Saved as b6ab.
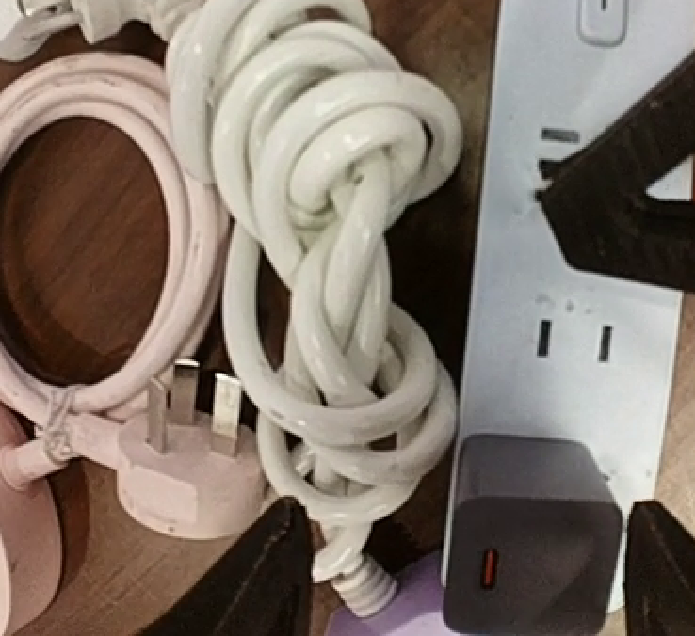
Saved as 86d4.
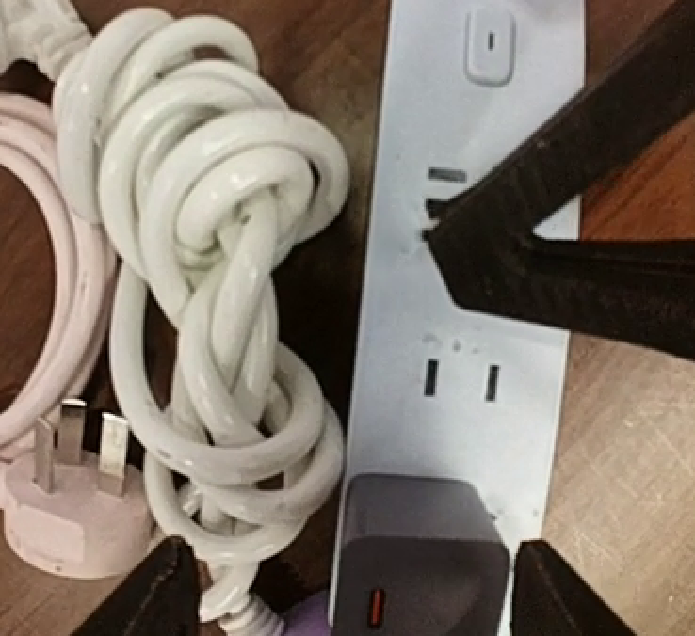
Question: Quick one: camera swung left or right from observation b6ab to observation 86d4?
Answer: right

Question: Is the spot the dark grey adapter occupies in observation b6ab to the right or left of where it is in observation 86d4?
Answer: right

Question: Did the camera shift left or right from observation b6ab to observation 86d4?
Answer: right

